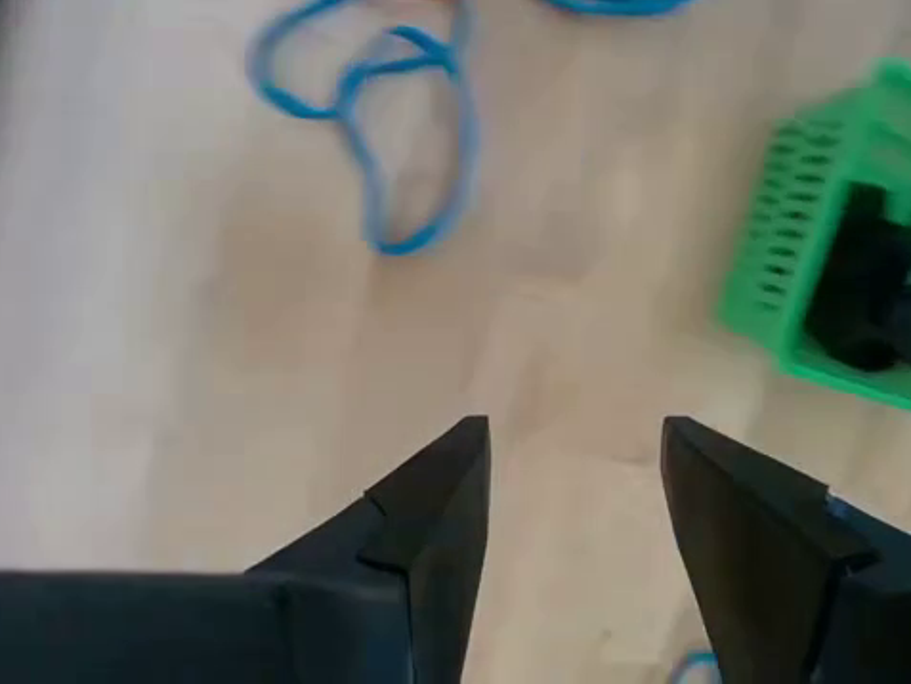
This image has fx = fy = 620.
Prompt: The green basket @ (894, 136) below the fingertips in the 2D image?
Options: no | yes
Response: no

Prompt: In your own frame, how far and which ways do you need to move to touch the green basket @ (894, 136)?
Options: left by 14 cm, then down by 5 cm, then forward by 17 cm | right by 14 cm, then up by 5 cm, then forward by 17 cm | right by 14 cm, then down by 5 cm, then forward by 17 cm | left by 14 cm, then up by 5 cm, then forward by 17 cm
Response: right by 14 cm, then up by 5 cm, then forward by 17 cm

